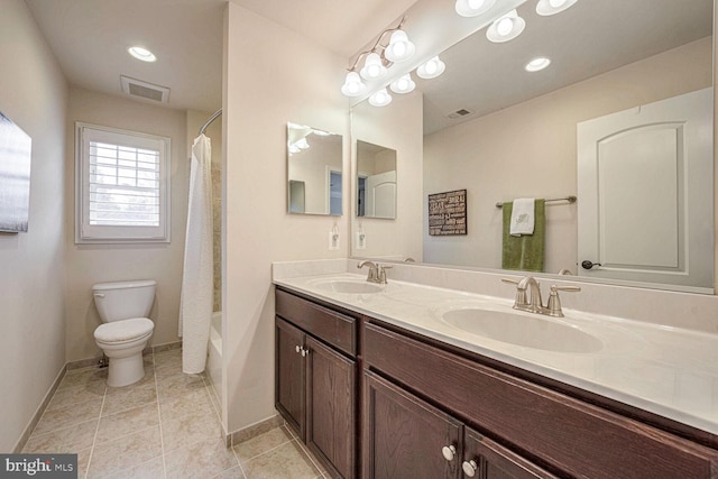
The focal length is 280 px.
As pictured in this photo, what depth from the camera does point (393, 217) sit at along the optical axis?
176 cm

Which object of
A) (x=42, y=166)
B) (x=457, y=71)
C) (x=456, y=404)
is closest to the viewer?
(x=456, y=404)

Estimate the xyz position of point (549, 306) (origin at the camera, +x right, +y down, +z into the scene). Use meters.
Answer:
(0.64, 0.23, 0.95)

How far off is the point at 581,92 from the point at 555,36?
0.89 ft

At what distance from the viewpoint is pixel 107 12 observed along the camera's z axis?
1591mm

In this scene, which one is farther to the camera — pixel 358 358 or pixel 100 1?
pixel 100 1

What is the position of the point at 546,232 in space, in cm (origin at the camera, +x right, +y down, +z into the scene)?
(74, -3, 111)

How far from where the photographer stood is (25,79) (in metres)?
1.52

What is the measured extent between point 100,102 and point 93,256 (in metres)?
1.33

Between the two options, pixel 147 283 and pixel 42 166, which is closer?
pixel 42 166

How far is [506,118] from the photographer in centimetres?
123

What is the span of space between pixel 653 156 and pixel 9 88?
2653 mm

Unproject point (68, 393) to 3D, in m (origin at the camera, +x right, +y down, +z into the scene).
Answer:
(-2.06, 1.09, 2.02)

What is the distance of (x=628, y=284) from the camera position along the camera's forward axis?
2.99 feet

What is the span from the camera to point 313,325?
51.9 inches

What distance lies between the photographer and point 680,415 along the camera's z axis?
1.43ft

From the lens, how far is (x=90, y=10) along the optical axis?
157 centimetres

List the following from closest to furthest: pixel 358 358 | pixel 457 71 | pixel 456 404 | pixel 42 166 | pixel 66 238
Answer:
pixel 456 404 → pixel 358 358 → pixel 457 71 → pixel 42 166 → pixel 66 238

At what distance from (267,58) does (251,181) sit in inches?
28.9

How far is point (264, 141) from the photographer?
5.40ft

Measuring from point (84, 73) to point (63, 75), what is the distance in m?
0.18

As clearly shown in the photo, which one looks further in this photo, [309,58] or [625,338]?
[309,58]

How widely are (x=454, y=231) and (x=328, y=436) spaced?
1.09 meters
